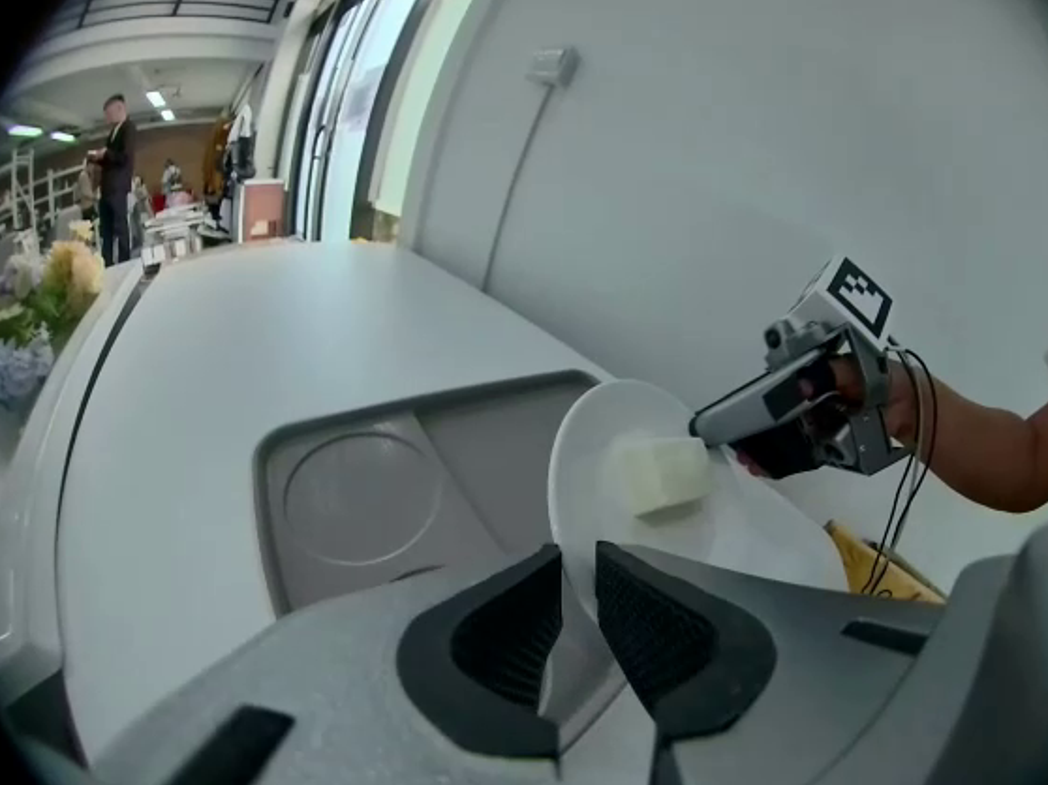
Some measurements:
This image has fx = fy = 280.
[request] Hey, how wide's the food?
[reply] 1.4 in
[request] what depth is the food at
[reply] 5.0 in
